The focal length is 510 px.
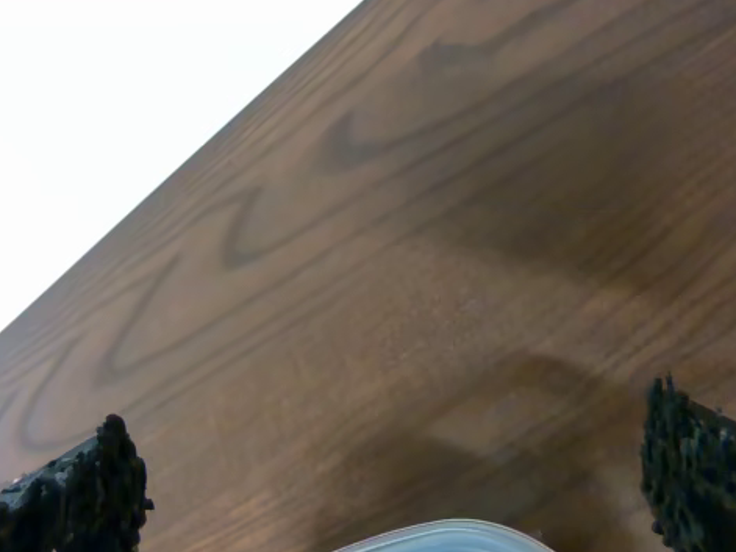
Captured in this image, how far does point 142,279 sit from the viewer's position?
363 mm

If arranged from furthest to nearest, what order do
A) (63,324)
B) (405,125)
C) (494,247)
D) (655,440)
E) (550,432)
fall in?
(63,324) → (405,125) → (494,247) → (550,432) → (655,440)

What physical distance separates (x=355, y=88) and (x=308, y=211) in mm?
79

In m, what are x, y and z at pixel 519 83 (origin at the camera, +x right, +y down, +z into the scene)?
(0.075, -0.095, 0.247)

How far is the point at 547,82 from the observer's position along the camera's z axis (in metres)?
0.240

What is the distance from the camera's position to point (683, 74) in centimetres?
21.0

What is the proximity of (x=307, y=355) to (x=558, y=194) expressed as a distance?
0.151 m

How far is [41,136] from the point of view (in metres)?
0.300

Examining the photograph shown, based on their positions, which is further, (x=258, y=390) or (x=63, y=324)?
(x=63, y=324)

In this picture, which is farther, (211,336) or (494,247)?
(211,336)

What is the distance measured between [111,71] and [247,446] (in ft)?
0.729

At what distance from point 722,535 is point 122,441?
0.318 ft

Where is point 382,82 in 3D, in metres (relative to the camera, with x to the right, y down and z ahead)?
(0.008, -0.112, 0.292)

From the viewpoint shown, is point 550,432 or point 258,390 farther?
point 258,390

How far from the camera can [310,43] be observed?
1.040ft

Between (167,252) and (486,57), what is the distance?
24.2cm

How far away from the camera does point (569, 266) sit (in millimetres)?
216

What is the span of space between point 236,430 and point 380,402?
3.73 inches

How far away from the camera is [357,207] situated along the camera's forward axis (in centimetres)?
28.0

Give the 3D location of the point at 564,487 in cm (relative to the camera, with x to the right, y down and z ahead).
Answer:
(7.8, 8.3, 19.8)

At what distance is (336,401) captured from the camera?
260mm

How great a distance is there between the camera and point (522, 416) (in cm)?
21.2

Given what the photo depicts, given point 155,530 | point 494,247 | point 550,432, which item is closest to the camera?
point 550,432
